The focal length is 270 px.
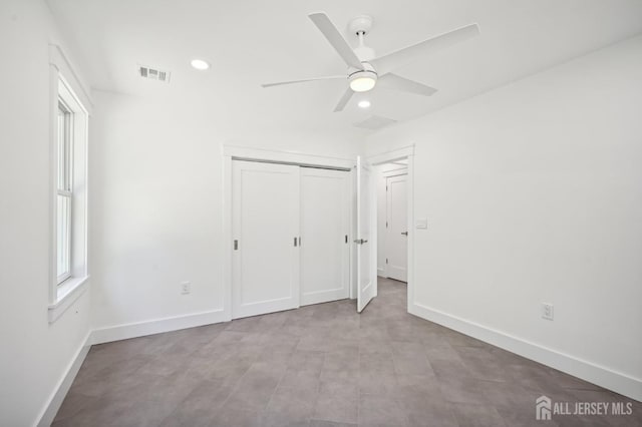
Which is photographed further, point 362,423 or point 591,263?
point 591,263

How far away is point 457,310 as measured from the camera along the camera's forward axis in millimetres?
3061

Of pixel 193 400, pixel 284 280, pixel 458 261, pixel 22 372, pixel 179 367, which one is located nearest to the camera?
pixel 22 372

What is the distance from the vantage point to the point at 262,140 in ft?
11.6

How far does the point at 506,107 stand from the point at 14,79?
356cm

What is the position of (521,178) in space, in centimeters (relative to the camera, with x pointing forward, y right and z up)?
(253, 187, 32)

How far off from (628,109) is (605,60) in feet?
1.40

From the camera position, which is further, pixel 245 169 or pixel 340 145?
pixel 340 145

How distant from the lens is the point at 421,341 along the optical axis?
2793 mm

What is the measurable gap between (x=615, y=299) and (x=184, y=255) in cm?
392

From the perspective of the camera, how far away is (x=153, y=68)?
7.66ft

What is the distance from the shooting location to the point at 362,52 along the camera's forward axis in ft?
5.62

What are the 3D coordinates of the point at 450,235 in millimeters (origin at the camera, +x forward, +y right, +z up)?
(3145, 1507, -250)

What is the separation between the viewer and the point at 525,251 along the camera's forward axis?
2508mm

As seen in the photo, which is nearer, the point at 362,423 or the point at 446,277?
the point at 362,423

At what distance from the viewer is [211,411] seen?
178 cm

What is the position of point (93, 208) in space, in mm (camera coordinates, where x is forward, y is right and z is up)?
(2711, -2272, 45)

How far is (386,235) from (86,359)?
4851 mm

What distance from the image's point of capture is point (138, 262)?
2895 millimetres

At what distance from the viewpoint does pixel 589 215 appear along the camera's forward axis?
2141mm

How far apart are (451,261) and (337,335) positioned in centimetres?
155

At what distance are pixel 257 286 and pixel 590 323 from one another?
328cm

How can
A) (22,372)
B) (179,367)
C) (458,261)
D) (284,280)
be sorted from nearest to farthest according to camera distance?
1. (22,372)
2. (179,367)
3. (458,261)
4. (284,280)
